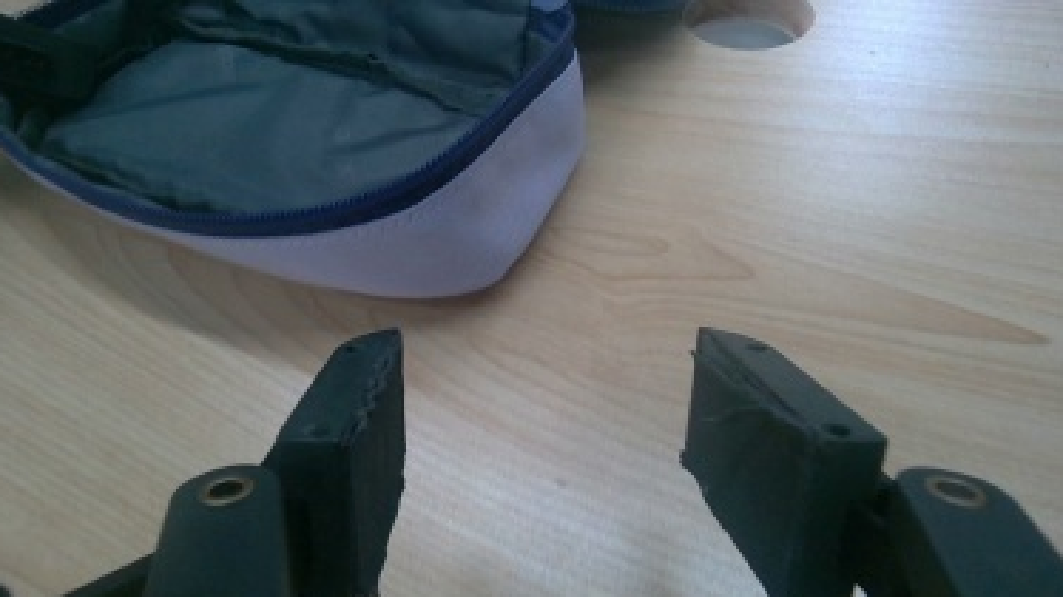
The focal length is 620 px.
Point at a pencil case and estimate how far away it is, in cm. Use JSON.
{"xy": [336, 140], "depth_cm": 21.8}
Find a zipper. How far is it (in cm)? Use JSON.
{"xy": [379, 203], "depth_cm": 15.3}
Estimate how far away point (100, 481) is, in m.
0.166
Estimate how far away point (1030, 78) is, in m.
0.210
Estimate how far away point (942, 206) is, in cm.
18.4
